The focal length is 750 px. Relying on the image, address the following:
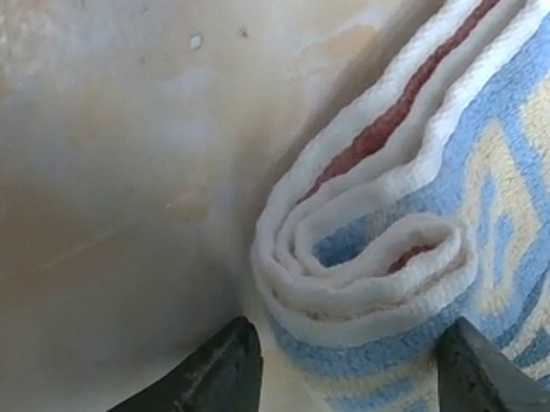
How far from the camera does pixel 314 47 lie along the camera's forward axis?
0.136 m

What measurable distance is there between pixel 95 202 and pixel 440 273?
0.062 metres

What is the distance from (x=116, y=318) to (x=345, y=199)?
4.5 centimetres

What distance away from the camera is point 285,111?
0.136 metres

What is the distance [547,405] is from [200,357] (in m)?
0.054

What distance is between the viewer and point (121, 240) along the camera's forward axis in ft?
0.404

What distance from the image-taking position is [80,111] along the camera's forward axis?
0.362ft

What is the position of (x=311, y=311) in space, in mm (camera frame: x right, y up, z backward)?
(7, -19, -135)

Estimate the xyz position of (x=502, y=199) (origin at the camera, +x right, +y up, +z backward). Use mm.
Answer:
(51, 2, -163)

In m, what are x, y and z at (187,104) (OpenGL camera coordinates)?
(-0.014, 0.016, -0.122)

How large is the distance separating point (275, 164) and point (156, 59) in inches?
1.32

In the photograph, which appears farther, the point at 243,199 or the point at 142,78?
the point at 243,199

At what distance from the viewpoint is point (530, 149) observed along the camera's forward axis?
0.539ft

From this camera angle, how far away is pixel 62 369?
0.409ft

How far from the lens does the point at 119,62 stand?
0.112 metres

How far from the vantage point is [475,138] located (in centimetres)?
14.9

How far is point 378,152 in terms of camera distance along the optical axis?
0.141 meters

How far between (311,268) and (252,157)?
2.3 centimetres

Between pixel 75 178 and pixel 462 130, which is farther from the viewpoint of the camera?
pixel 462 130

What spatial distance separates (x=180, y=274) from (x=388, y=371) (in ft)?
0.148

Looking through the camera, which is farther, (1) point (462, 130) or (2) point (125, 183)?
(1) point (462, 130)
